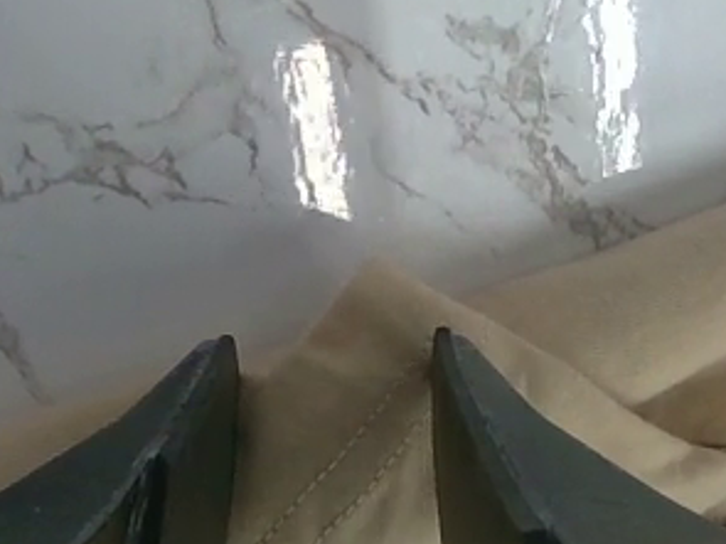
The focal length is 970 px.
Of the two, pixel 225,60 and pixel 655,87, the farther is pixel 655,87.
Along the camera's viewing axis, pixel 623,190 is 19.1 cm out.
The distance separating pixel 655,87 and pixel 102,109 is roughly 10.5 cm.
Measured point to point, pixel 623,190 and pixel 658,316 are 2.8 cm apart.
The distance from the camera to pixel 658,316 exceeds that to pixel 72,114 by 3.6 cm.
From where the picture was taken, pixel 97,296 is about 15.4 cm away.
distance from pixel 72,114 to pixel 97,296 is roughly 3.0 cm
